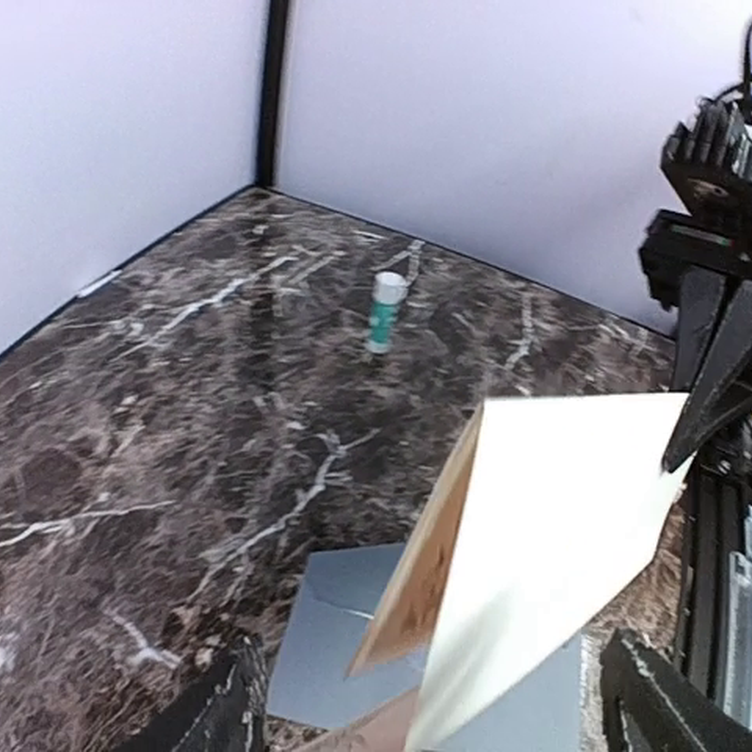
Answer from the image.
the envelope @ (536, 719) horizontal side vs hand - Right
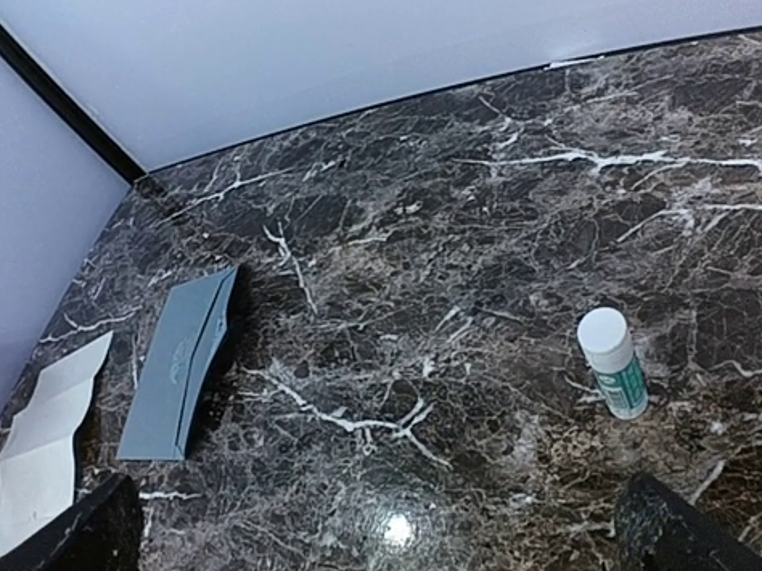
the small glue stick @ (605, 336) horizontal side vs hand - Right
